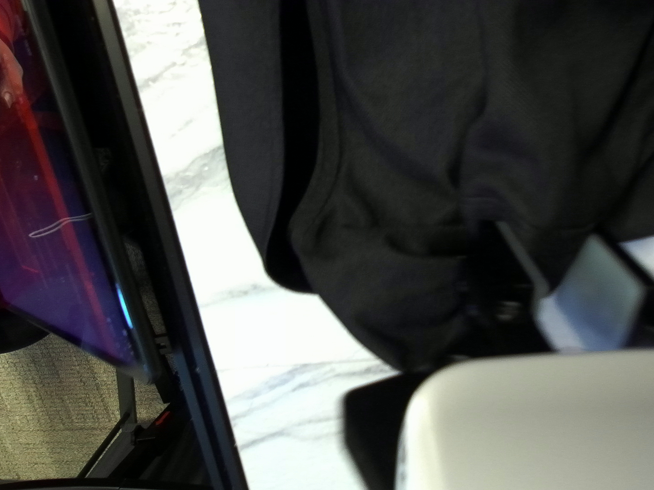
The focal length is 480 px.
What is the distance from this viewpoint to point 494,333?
11.4 cm

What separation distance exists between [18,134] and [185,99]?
0.096 meters

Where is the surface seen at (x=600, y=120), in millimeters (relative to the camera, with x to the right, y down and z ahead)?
(95, -43, 163)

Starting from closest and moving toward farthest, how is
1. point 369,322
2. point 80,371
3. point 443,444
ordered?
1. point 443,444
2. point 369,322
3. point 80,371

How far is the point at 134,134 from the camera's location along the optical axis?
0.221 meters

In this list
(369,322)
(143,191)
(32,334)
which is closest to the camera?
(369,322)

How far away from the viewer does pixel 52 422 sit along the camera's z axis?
1.566 metres

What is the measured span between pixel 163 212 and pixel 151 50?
73 millimetres

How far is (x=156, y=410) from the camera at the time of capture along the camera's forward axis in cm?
146.4

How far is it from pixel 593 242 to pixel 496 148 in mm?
44

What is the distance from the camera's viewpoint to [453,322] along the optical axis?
17.8 cm

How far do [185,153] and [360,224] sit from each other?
91mm

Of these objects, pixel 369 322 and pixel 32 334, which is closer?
pixel 369 322

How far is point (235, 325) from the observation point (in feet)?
0.820

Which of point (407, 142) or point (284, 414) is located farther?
point (284, 414)

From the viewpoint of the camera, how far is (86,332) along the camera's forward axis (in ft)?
0.942

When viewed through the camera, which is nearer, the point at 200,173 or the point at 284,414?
the point at 200,173

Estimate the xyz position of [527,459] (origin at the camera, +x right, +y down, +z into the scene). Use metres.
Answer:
(0.027, 0.029, 0.064)

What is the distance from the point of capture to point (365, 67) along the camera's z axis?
0.566 feet

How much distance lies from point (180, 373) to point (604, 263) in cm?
23.2

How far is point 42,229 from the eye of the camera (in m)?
0.268

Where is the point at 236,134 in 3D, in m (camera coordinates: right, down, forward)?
(-0.034, -0.041, 0.180)

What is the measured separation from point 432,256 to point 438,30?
79 millimetres
